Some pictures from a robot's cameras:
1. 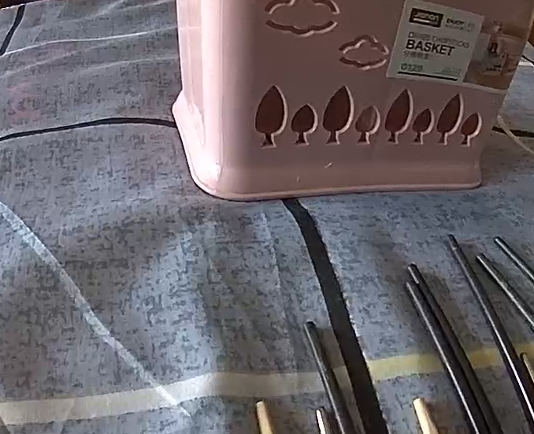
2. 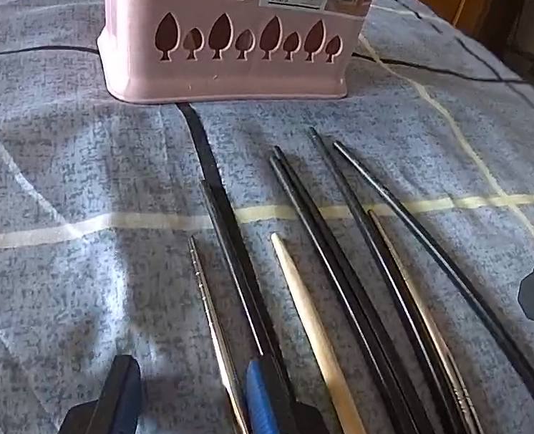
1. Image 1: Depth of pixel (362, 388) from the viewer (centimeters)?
approx. 13.6 cm
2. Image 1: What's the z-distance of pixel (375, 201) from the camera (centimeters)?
approx. 20.4 cm
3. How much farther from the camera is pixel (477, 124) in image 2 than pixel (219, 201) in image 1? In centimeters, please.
9.1 cm
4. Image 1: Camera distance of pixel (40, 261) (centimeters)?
approx. 15.8 cm
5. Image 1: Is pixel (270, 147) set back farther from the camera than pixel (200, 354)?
yes
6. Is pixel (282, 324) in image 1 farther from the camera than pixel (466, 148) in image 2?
no
